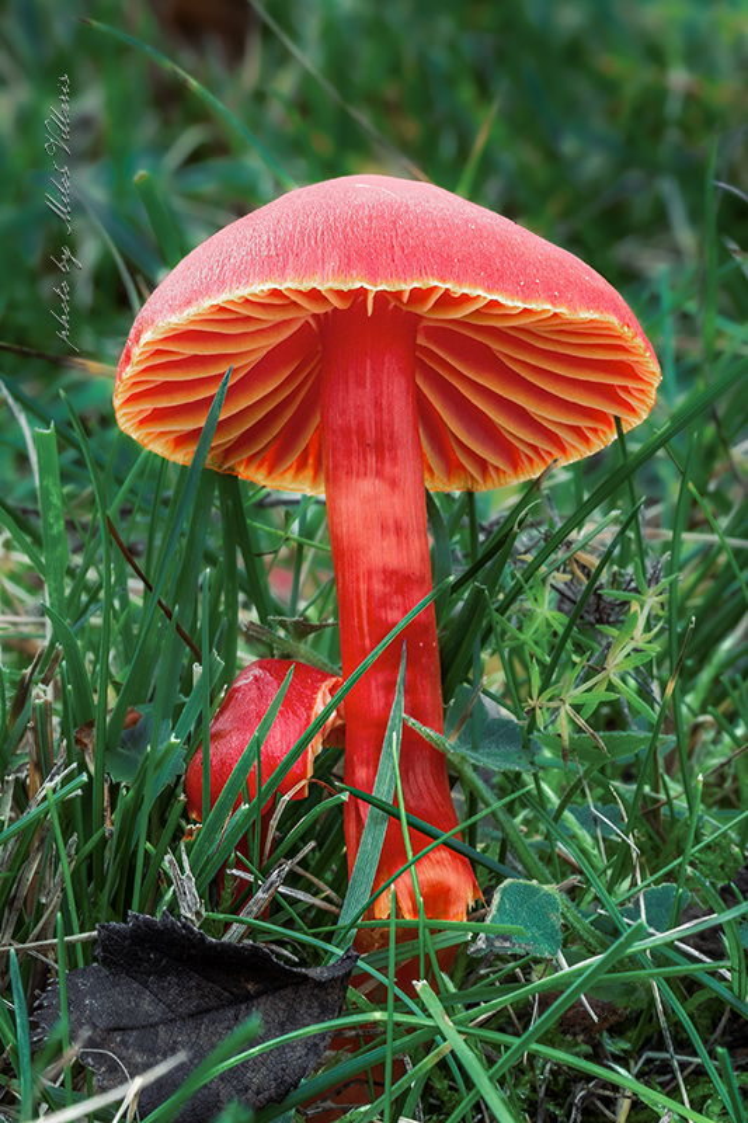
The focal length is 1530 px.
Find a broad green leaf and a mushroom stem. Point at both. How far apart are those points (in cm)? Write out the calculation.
Broad green leaf: pixel (528, 915), depth ~ 14.5 cm
Mushroom stem: pixel (388, 588), depth ~ 16.5 cm
Gap across the image ~ 3.3 cm
Depth gap = 16.5 - 14.5 = 2.0 cm
Distance = sqrt(gap across the image**2 + depth gap**2) = sqrt(3.3**2 + 2.0**2) = 3.9 cm
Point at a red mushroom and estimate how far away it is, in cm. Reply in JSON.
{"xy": [385, 417], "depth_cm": 16.6}
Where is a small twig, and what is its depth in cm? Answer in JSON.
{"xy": [150, 588], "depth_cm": 16.1}
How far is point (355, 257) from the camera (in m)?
0.145
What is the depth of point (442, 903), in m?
0.155
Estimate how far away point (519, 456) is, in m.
0.195
